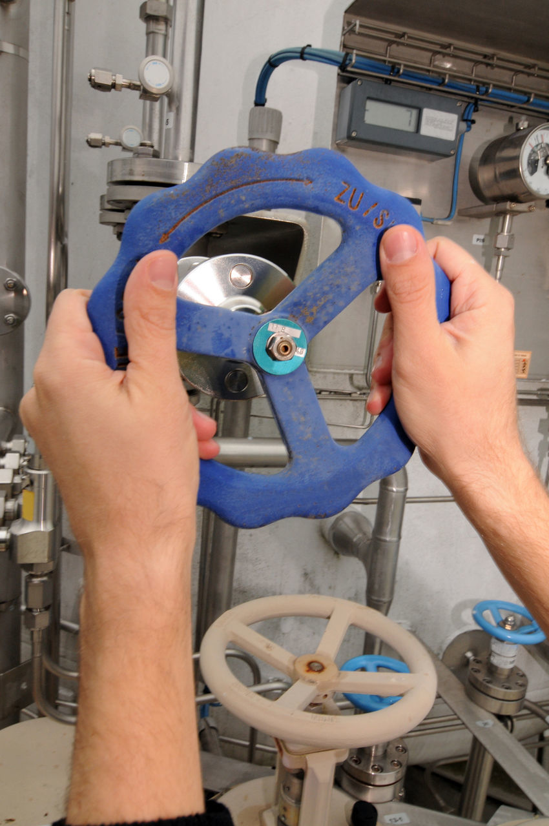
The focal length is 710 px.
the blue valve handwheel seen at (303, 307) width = 21.8cm.
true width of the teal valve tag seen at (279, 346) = 3.4cm.
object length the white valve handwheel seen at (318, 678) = 19.4cm.
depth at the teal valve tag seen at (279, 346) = 41.6cm.
